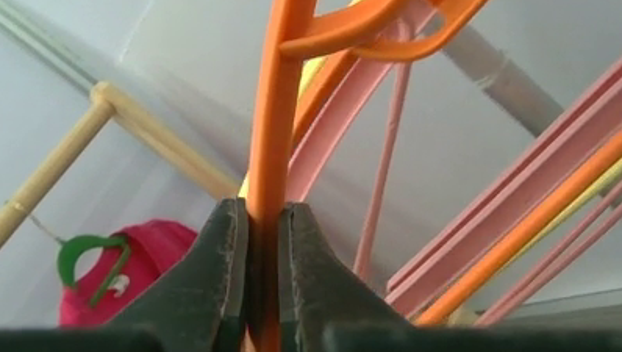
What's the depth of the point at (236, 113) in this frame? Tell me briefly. 86.7 cm or so.
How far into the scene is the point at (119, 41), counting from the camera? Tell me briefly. About 86.8 cm.
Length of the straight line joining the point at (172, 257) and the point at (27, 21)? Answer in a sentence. I'd say 39.8 cm.
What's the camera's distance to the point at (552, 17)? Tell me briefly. 53.9 cm.
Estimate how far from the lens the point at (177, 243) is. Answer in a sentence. Its depth is about 90.7 cm.
